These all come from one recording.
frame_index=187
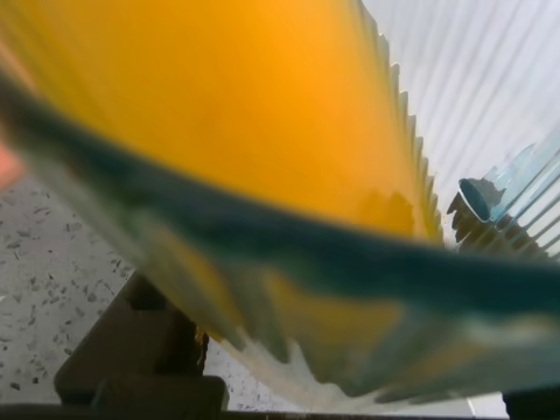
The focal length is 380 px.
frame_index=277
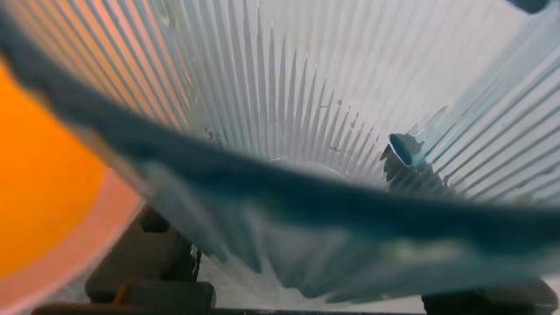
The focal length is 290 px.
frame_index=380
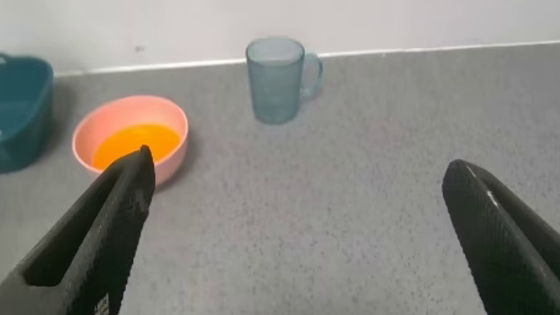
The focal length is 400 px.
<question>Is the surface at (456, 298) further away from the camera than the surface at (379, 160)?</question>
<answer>No</answer>
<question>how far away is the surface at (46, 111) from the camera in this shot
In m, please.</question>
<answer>About 0.573 m</answer>
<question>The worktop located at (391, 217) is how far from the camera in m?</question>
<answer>About 0.510 m</answer>
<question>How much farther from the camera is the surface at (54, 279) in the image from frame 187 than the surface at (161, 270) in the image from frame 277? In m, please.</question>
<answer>0.073 m</answer>
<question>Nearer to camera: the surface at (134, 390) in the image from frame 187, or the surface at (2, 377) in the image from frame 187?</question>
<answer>The surface at (134, 390) in the image from frame 187</answer>
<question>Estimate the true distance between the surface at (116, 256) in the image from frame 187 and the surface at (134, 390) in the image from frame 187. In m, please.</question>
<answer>About 0.108 m</answer>
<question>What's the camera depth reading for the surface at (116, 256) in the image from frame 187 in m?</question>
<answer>About 0.161 m</answer>
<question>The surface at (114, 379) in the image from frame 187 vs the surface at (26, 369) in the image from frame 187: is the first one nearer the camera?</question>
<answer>Yes</answer>
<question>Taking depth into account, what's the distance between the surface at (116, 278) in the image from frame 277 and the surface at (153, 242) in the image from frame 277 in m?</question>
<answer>About 0.012 m</answer>
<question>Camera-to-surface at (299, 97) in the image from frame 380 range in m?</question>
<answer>About 0.635 m</answer>
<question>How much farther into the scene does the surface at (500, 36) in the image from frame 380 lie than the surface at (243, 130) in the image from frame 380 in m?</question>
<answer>About 0.167 m</answer>
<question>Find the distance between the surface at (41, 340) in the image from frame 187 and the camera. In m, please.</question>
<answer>About 0.136 m</answer>
